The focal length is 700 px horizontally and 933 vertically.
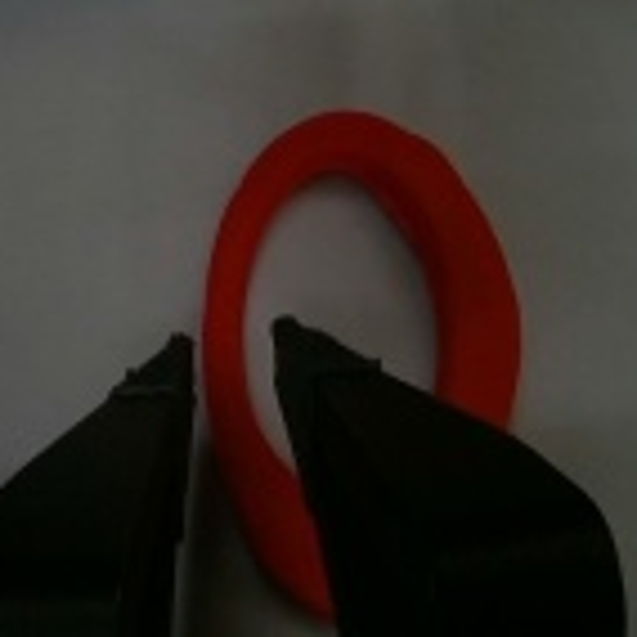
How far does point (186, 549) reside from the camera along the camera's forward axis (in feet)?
0.52

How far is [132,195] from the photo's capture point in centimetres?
17.6

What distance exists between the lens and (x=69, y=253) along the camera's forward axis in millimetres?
170

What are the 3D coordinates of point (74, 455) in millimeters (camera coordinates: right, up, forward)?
(-33, -14, 92)

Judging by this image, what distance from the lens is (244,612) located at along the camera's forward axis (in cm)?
15.7

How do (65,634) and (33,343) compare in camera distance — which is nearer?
(65,634)

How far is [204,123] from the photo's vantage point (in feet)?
0.60

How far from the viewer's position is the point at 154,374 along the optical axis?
0.12 metres

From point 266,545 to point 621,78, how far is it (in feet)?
0.44

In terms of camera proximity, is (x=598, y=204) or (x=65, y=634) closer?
(x=65, y=634)

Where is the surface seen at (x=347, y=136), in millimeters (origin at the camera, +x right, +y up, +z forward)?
(7, 34, 178)

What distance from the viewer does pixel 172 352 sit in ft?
0.42

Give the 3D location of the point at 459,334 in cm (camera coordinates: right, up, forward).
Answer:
(3.2, -0.2, 16.9)

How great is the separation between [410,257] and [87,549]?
120mm

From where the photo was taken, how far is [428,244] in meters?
0.18

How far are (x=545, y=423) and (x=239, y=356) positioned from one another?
7.3 centimetres

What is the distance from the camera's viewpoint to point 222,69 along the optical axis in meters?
0.19

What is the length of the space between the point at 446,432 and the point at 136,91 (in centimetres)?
12.2

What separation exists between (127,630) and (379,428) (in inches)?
1.58

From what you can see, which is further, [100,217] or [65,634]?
[100,217]
